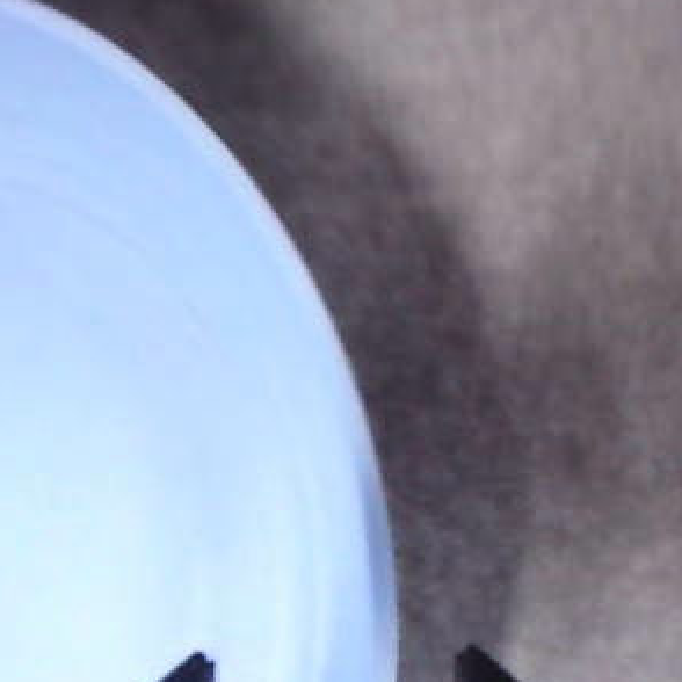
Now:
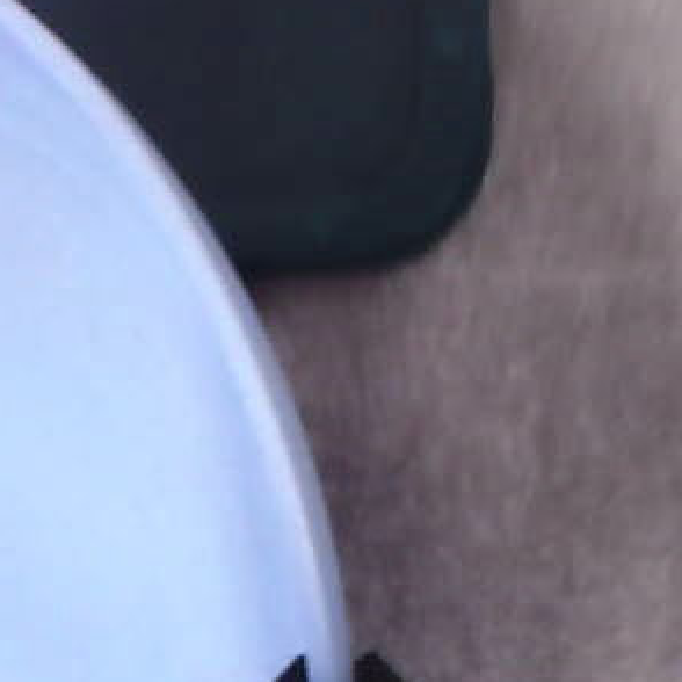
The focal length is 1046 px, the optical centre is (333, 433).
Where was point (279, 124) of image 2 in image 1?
out of view
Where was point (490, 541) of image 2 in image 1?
[650, 273]
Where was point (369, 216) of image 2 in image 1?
out of view
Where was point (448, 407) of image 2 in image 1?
[607, 91]
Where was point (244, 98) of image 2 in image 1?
out of view
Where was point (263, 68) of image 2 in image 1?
out of view
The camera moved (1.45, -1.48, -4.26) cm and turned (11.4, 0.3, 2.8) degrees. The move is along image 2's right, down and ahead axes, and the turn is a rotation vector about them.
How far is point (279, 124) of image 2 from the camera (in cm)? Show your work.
Match in image 1: out of view, so can't triangulate
Depth by eye ≈ 21.5 cm
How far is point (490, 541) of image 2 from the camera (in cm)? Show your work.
Match in image 1: (650, 273)
Lens distortion: small
Without the rotation = (650, 273) rotated by (-11.4, -0.3, -2.8) degrees = (637, 467)
Disparity in x = 637 − 490 = 147 px
Pixels from centre = 637 − 333 = 304 px
Depth = (focal length × move right − pixels from centre × move ahead) / disparity = (1046 × 1.45 − 304 × (-4.26)) / 147 = (1516.7 − (-1295.04)) / 147 = 2811.74 / 147 = 19.1 cm
